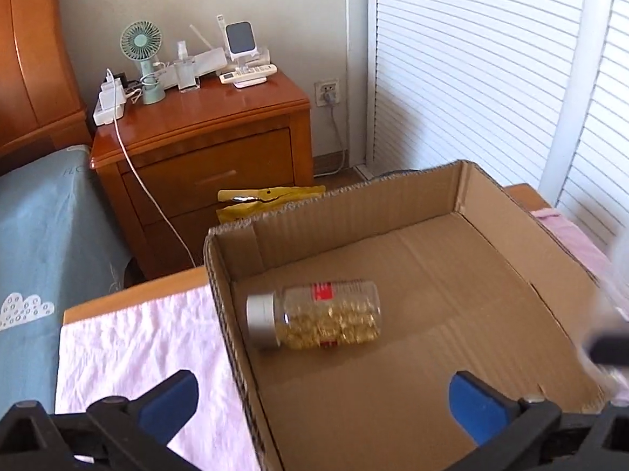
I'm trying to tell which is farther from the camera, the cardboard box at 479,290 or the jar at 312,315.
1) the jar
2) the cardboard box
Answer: 2
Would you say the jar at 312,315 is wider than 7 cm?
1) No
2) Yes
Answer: 1
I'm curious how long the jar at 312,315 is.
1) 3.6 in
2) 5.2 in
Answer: 1
